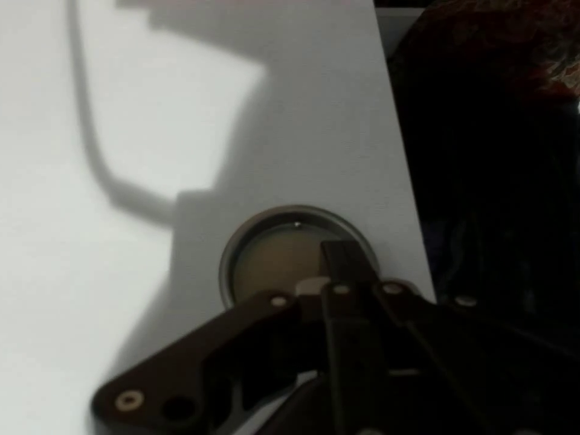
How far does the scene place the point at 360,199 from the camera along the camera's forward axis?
0.201 m

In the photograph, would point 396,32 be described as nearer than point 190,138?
No

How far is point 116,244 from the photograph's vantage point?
191mm

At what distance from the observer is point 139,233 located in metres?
0.192

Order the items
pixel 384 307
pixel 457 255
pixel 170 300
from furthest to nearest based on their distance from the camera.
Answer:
pixel 457 255 > pixel 170 300 > pixel 384 307

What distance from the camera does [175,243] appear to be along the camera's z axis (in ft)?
0.632

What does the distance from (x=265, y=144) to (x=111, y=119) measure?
73 mm

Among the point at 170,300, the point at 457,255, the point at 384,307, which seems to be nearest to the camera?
the point at 384,307

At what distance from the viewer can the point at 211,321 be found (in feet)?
0.357

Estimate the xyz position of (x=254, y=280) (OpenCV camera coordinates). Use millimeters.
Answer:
(-15, 26, 183)

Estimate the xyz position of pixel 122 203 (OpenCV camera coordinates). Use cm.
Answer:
(-7.5, -0.6, 19.4)

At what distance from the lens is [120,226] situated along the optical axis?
0.630 ft

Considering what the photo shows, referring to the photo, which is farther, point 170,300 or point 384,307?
point 170,300

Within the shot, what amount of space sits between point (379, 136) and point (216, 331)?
13.7 cm

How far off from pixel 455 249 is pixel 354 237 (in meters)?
0.388

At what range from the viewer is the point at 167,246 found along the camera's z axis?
0.192m

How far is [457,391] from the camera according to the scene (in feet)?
0.276

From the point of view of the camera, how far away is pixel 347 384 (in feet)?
0.268

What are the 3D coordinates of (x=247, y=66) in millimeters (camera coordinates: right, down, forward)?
(-21, -73, 212)

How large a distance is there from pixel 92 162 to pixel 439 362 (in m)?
0.168

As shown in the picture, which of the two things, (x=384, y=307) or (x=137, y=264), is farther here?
(x=137, y=264)

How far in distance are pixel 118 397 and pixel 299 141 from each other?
14.7cm

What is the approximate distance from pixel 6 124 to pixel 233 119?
10.5 centimetres
